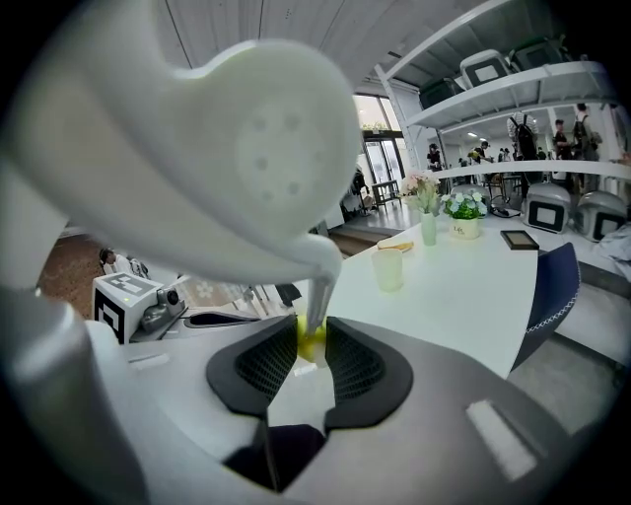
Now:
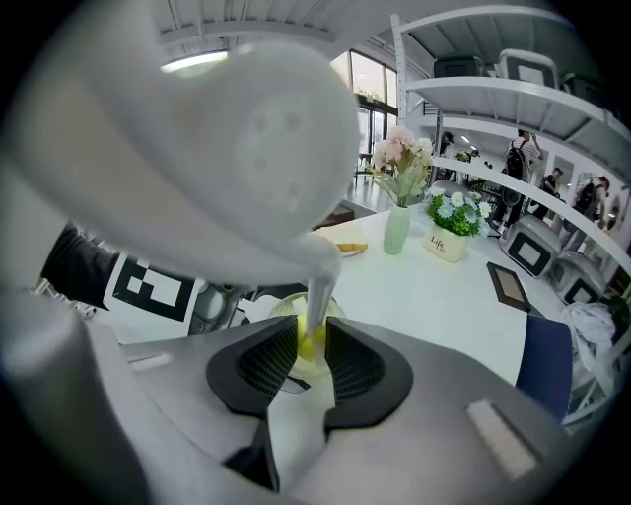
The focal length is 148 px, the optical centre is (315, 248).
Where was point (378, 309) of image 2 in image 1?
[430, 269]
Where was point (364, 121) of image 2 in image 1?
[377, 153]
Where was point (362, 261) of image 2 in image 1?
[411, 255]
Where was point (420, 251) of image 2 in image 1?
[449, 239]
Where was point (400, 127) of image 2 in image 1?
[413, 168]
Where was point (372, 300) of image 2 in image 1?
[425, 266]
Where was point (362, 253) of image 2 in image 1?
[411, 249]
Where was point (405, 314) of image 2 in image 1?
[446, 268]
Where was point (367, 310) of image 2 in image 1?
[424, 271]
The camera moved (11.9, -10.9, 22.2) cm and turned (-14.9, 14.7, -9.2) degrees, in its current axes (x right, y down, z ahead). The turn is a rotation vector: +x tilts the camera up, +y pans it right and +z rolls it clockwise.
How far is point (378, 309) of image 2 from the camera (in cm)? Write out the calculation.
Same point in image 1: (430, 269)
Lens distortion: too large to triangulate
Depth ≈ 24.4 cm
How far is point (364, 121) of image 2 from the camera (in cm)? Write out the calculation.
Same point in image 1: (377, 153)
Lens distortion: too large to triangulate
Depth ≈ 379.5 cm
